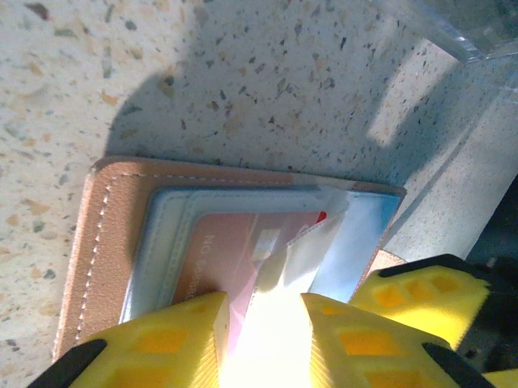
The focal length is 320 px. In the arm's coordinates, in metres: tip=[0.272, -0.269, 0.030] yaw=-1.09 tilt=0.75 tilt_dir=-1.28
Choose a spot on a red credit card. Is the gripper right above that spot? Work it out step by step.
Red credit card: at (235, 243)
Where the gripper would land: (241, 288)
Gap right in the image ≈ -0.001 m
Gap up in the image ≈ 0.020 m
Image right, in the arm's axes = (cos(yaw), sin(yaw)) = (cos(-1.09), sin(-1.09)) = (0.462, -0.887)
Image up, in the arm's axes = (-sin(yaw), cos(yaw)) = (0.887, 0.462)
Move = gap right × image right + gap up × image up = -0.001 × (0.462, -0.887) + 0.020 × (0.887, 0.462) = (0.017, 0.010) m
Target = tip + move = (0.272, -0.269) + (0.017, 0.010) = (0.289, -0.259) m
Length of the move = √(0.017² + 0.010²) = 0.01972 m
Lined up (within 0.02 m)? 0.01972 < 0.02, so yes
